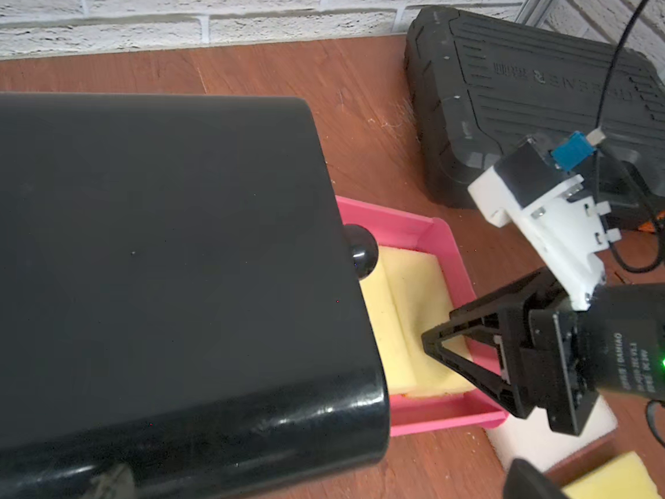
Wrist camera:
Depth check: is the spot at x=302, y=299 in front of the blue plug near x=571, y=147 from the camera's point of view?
Yep
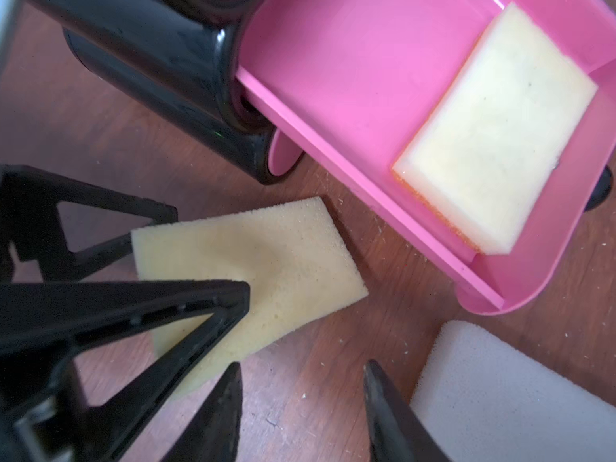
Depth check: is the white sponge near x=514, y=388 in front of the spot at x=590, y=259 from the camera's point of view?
Yep
